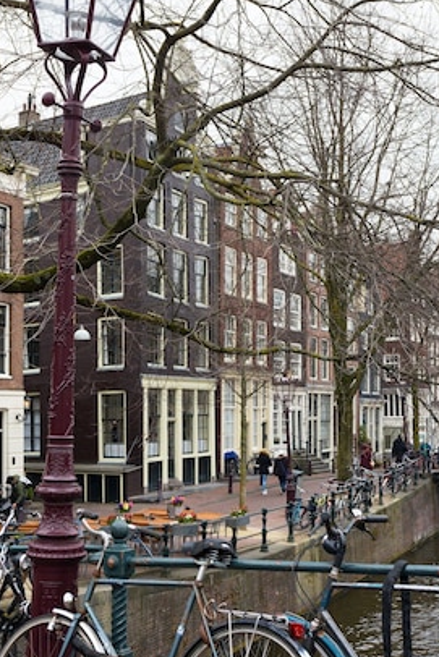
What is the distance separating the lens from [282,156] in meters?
9.06

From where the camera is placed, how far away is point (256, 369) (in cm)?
2541

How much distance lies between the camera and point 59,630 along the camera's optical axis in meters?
4.11

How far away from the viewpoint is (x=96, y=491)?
2660 cm

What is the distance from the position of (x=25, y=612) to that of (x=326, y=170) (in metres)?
5.42

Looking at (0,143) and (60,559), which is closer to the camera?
(60,559)

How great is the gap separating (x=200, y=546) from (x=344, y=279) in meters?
4.19

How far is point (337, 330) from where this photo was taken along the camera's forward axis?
33.7 ft

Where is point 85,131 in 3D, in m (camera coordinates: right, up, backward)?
(-1.68, 2.46, -11.24)

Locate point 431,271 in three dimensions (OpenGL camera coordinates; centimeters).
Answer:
(180, 49, -770)

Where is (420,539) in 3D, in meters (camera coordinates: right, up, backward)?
(5.84, -6.15, -26.16)

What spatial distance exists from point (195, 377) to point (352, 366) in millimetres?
7272

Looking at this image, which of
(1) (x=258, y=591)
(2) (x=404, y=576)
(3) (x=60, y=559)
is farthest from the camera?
(1) (x=258, y=591)

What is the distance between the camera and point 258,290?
115 ft

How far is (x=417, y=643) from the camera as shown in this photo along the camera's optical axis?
12916 mm

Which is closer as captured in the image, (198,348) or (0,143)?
(0,143)

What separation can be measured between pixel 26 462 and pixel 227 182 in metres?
21.4

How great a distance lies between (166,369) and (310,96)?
64.6ft

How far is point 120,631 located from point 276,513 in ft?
58.2

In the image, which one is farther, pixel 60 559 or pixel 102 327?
pixel 102 327

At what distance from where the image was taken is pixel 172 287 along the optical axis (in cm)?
1086

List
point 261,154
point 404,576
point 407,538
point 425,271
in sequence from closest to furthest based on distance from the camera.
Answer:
point 404,576
point 425,271
point 261,154
point 407,538

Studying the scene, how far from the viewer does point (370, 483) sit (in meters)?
22.7
